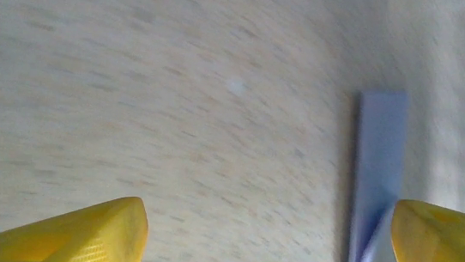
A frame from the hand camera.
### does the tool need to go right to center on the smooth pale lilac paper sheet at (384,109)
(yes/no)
yes

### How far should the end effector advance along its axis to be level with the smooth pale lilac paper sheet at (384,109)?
202 mm

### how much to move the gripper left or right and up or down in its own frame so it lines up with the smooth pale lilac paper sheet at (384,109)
right by 107 mm; down by 79 mm

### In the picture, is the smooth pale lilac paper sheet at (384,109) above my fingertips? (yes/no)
yes

